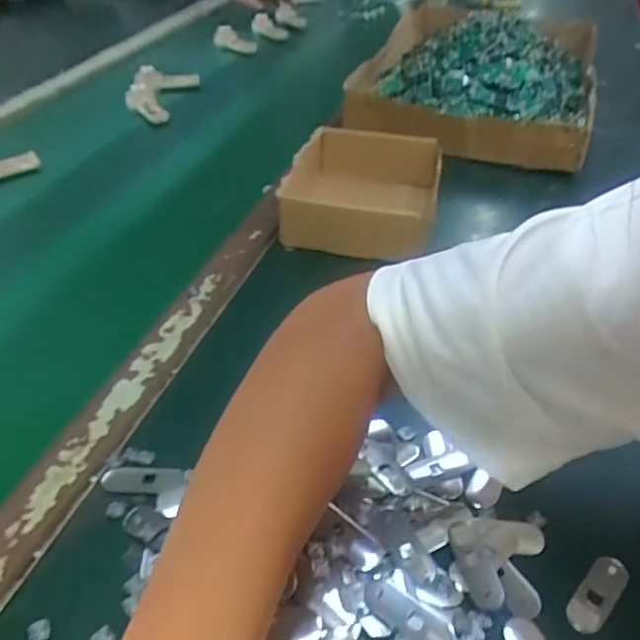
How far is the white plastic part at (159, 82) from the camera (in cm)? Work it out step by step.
Endpoints: (190, 73), (154, 125)
True size ~ 9.0 cm
Size in the image = sqrt((190 - 154)**2 + (125 - 73)**2) = 63 px
Focal length ~ 620 px
Depth = focal length * true size / size in the image = 620 * 9.0 / 63 = 88.6 cm
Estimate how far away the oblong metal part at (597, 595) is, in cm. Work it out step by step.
Endpoints: (619, 560), (576, 631)
True size ~ 4.4 cm
Size in the image = sqrt((619 - 576)**2 + (631 - 560)**2) = 83 px
Depth = focal length * true size / size in the image = 620 * 4.4 / 83 = 32.9 cm
